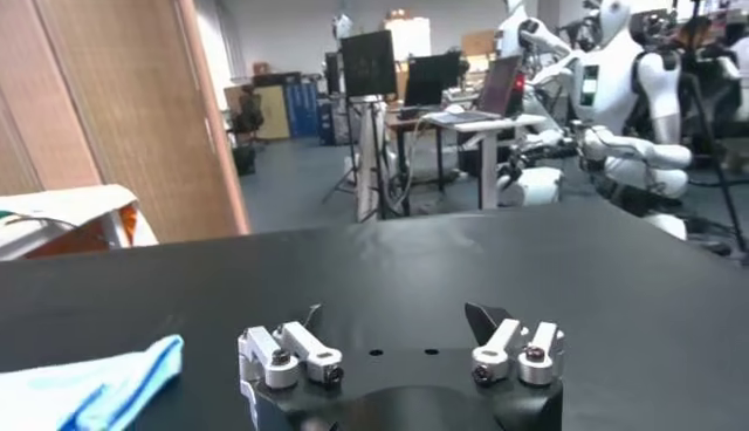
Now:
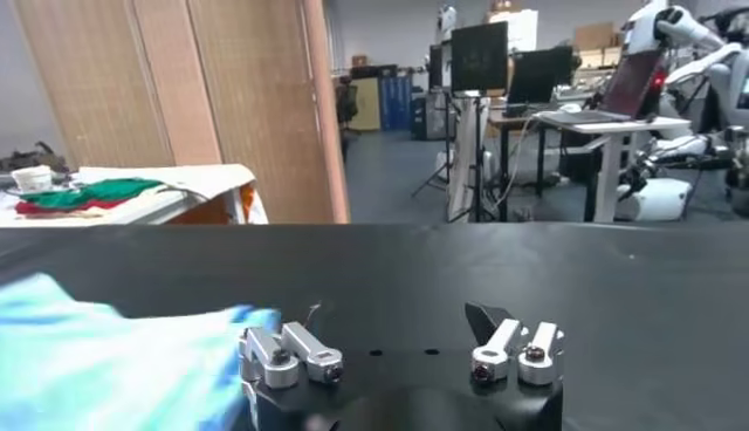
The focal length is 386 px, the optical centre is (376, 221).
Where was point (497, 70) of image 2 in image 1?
[385, 76]
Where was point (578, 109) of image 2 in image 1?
[461, 110]
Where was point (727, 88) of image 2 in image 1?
[573, 88]
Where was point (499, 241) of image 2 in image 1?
[360, 240]
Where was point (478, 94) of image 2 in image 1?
[374, 98]
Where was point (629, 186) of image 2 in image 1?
[508, 177]
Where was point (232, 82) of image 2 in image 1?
[105, 95]
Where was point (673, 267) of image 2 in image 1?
[499, 247]
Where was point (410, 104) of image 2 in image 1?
[317, 111]
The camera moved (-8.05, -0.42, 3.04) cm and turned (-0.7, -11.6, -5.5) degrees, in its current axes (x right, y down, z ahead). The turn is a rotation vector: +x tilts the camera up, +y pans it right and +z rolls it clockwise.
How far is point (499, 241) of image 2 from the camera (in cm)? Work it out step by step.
Same point in image 1: (360, 240)
Lens distortion: small
Without the rotation = (360, 240) rotated by (0.7, 11.6, 5.5) degrees = (437, 238)
Disparity in x = 437 - 499 = -62 px
Pixels from centre = 437 - 376 = 61 px
Depth = (focal length · move right - pixels from centre · move ahead) / disparity = (386 · (-8.05) - 61 · 3.04) / (-62) = (-3107.3 - 185.44) / (-62) = -3292.74 / (-62) = 53.1 cm
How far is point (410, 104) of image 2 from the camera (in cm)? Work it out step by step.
Same point in image 1: (317, 111)
Lens distortion: small
Without the rotation = (317, 111) rotated by (0.7, 11.6, 5.5) degrees = (406, 105)
Disparity in x = 406 - 410 = -4 px, too small to triangulate
Estimated depth ≈ 630.3 cm
